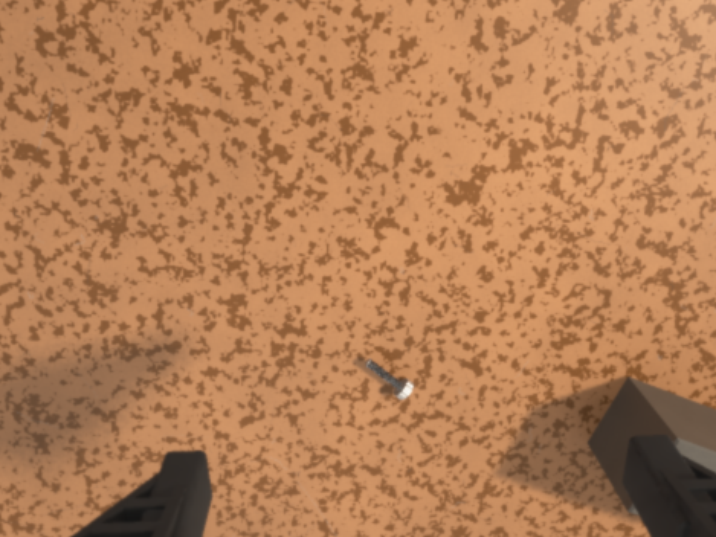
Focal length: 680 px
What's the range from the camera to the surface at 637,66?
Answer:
The depth of the surface at 637,66 is 20 cm.
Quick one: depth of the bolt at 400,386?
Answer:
Measured from the camera, the bolt at 400,386 is 23 cm away.
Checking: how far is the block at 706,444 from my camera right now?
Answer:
The block at 706,444 lies at roughly 21 cm from the camera.
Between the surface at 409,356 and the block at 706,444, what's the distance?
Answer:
Going straight from the surface at 409,356 to the block at 706,444 covers 10 cm.
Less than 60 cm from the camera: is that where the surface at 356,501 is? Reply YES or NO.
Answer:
YES
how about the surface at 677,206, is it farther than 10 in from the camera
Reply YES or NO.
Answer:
NO
